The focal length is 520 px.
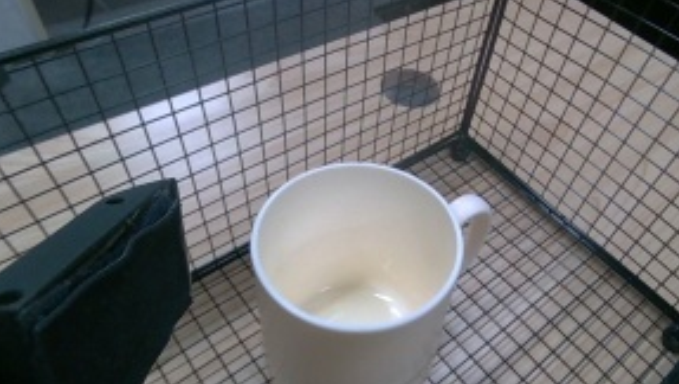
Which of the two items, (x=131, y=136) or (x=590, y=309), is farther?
(x=131, y=136)

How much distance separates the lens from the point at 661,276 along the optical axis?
1.004ft

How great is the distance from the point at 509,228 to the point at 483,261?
3.4 cm

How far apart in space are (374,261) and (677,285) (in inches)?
7.61

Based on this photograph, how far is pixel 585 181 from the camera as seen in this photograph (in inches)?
14.08

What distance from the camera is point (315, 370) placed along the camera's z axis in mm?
198

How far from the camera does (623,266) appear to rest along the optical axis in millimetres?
301

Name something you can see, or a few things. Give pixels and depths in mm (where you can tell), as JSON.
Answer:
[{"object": "basket", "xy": [670, 36]}, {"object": "mug", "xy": [360, 288], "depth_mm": 292}]

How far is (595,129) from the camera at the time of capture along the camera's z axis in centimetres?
39.9

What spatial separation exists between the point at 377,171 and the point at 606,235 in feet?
0.614

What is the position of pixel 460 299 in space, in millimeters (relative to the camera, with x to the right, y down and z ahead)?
(71, 63, 294)

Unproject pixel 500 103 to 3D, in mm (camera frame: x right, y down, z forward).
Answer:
(133, -73, 412)

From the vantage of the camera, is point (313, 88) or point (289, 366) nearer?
point (289, 366)

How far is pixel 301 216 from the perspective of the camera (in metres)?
0.241

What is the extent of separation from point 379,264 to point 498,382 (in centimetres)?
8.8

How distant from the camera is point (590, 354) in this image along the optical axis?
27.3cm

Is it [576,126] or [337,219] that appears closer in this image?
[337,219]

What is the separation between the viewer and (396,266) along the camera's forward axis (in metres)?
0.275
